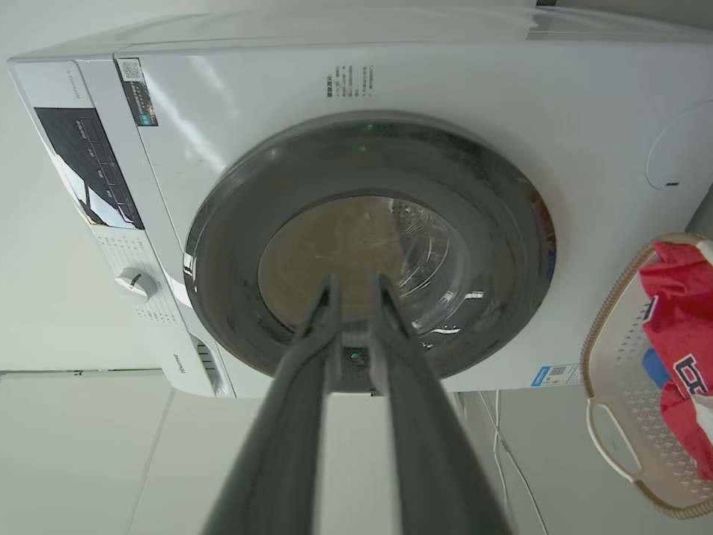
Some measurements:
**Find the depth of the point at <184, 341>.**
Approximately 60.3 centimetres.

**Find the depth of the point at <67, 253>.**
Approximately 112.9 centimetres.

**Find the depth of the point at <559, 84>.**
Approximately 37.3 centimetres.

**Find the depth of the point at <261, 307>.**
Approximately 53.7 centimetres.

